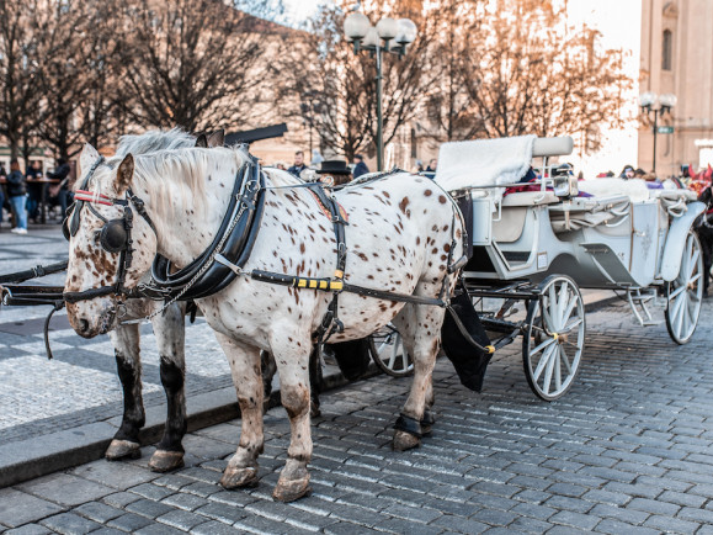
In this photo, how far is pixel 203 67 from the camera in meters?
23.1

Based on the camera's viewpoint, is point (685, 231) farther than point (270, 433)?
Yes

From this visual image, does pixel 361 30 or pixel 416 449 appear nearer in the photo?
pixel 416 449

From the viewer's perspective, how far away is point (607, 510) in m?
4.04

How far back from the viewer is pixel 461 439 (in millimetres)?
5264

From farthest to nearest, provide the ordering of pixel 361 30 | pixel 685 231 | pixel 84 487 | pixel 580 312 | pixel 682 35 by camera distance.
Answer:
pixel 682 35
pixel 361 30
pixel 685 231
pixel 580 312
pixel 84 487

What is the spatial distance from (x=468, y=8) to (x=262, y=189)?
23.5 m

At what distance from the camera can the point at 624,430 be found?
5358 millimetres

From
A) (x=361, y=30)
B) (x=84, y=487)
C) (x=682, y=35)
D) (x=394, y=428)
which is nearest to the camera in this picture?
(x=84, y=487)

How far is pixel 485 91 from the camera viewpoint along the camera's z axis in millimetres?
28564

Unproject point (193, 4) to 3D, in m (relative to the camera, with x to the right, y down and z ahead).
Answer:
(-4.54, -7.34, 22.73)

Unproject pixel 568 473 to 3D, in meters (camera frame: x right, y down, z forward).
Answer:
(1.19, 1.16, 4.57)

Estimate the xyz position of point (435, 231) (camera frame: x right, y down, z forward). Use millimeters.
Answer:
(500, -231, 5174)

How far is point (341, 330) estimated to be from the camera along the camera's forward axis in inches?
179

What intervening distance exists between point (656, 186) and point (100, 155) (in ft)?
35.2

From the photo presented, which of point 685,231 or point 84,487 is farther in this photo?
point 685,231

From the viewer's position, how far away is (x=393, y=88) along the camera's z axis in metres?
25.7

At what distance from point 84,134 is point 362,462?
24.3 metres

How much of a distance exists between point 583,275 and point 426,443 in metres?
2.95

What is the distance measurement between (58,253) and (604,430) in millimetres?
12056

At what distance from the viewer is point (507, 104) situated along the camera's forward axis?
28880mm

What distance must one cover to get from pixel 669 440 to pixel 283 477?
98.7 inches

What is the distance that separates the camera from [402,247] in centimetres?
483
